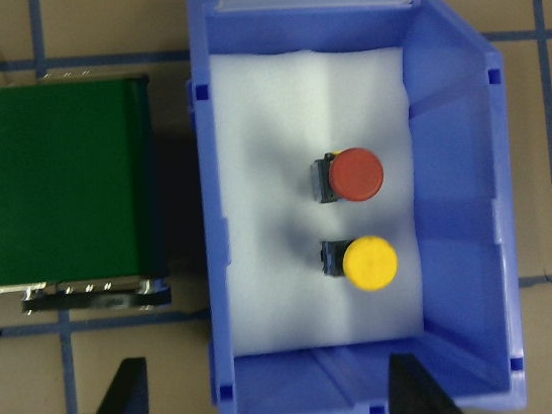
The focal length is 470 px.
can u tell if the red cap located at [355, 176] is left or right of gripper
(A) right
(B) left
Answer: A
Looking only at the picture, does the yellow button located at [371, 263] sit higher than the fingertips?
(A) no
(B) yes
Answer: B
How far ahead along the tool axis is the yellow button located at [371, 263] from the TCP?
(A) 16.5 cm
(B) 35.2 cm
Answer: A
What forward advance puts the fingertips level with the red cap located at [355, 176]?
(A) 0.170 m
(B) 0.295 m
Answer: A
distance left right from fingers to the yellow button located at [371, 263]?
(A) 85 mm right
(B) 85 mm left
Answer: A
